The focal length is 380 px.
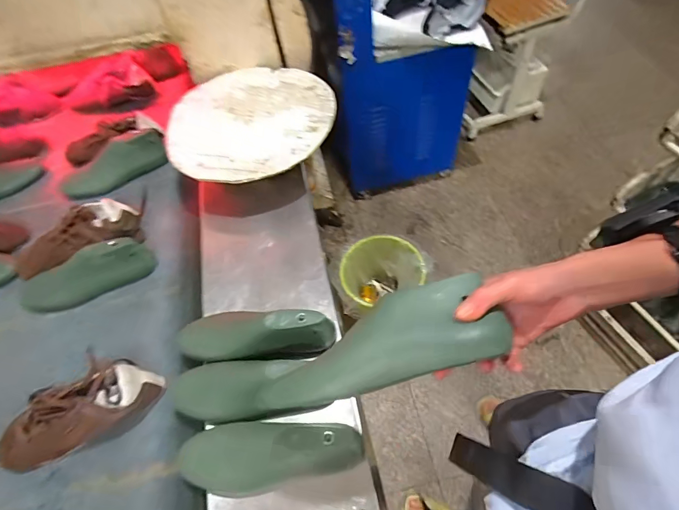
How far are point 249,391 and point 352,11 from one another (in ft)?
3.385

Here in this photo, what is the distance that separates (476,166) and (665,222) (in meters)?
1.415

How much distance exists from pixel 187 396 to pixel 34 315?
0.435 m

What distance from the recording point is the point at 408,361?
0.359m

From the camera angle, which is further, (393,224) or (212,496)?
(393,224)

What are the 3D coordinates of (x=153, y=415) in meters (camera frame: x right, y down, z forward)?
(-0.306, 0.265, 0.624)

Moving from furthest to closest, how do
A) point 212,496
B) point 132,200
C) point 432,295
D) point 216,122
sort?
point 132,200
point 216,122
point 212,496
point 432,295

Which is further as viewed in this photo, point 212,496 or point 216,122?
point 216,122

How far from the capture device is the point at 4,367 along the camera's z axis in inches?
28.26

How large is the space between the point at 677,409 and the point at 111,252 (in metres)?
0.809

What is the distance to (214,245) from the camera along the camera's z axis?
78.9 cm

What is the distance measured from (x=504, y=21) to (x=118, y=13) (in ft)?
4.537

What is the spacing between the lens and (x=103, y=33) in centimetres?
84.2

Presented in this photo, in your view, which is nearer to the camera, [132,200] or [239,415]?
[239,415]

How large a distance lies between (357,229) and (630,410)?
4.603 ft

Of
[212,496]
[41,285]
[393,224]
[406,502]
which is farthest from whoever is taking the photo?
[393,224]

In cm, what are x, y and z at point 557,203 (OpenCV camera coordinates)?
(89.5, -21.0, 153.6)

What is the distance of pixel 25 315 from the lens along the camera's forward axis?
76.4cm

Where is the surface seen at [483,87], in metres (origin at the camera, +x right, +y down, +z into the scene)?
(0.622, -0.714, 1.634)

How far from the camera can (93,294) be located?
0.759 m

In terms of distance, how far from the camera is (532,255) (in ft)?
4.778

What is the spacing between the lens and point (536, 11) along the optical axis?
1.560 m

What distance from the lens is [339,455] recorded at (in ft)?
1.625
